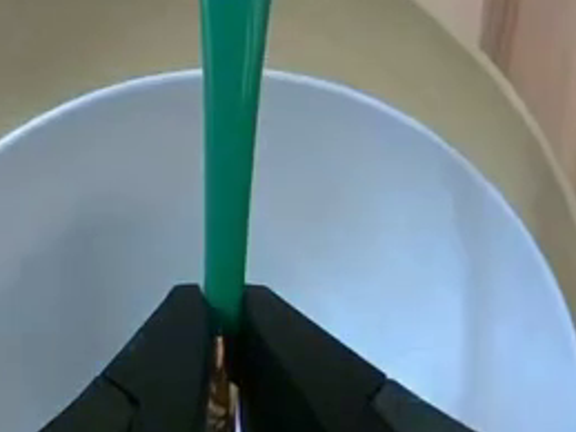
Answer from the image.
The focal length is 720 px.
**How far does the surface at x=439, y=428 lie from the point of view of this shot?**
2.7 inches.

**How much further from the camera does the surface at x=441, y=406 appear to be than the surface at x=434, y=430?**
4.7 inches.

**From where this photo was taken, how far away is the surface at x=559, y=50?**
10.2 inches.

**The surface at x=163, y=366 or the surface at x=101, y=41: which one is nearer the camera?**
The surface at x=163, y=366.

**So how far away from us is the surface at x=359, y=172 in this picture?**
6.4 inches.

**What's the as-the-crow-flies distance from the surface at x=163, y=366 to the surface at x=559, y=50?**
8.7 inches.

